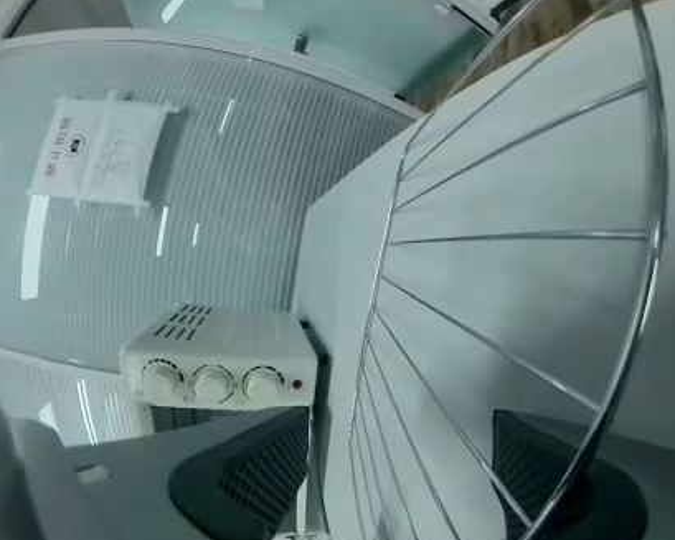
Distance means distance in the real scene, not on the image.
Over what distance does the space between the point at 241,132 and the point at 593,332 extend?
90.6 cm

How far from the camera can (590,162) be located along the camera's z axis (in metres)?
0.065

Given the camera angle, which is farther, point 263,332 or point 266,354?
point 263,332

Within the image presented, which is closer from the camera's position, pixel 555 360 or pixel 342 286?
pixel 555 360

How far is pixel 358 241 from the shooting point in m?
0.304

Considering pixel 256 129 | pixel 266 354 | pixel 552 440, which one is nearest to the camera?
pixel 552 440

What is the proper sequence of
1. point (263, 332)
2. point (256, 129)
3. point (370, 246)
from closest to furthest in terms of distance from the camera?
1. point (370, 246)
2. point (263, 332)
3. point (256, 129)

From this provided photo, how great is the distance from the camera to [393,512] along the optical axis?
14.9 centimetres

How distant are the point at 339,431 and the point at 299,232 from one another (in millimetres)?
630

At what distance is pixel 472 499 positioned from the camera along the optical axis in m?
0.087

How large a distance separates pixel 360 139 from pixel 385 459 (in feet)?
2.993

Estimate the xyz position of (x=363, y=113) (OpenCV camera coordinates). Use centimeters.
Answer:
(7.4, -56.8, 83.5)

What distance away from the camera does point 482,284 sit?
11.5 centimetres

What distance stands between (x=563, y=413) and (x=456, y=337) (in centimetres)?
7.1

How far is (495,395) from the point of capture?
0.093 m

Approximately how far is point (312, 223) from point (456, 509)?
0.619m

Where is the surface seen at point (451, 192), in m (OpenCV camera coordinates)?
(0.074, -0.054, 0.152)

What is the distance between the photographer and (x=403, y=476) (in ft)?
0.488

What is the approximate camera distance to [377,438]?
19.4 centimetres

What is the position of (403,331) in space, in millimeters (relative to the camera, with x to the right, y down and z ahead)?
(50, 47, 183)

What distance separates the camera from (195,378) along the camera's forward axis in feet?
0.905

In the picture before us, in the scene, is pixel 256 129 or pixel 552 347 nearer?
pixel 552 347

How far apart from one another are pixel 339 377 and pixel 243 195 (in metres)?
0.647
